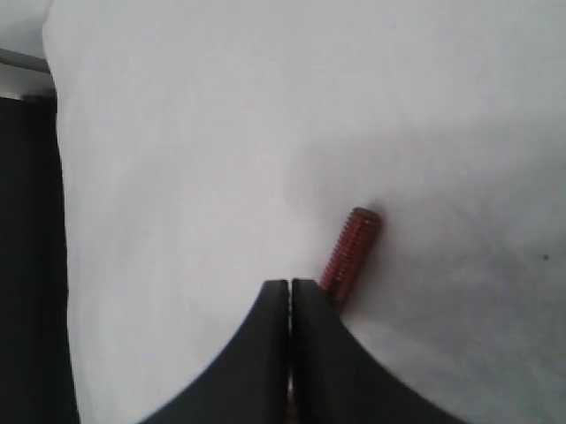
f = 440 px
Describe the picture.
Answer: A dark gripper reaches in from the bottom edge over a small reddish-brown, ridged rod lying on a pale surface, with a dark area at the left.
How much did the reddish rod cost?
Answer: Can't tell from the photo.
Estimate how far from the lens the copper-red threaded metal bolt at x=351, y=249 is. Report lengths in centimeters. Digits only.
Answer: 12.8
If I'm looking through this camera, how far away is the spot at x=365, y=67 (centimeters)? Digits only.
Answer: 14.2
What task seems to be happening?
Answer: Probably picking up a small reddish-brown rod.
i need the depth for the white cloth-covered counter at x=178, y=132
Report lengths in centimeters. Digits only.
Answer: 23.0
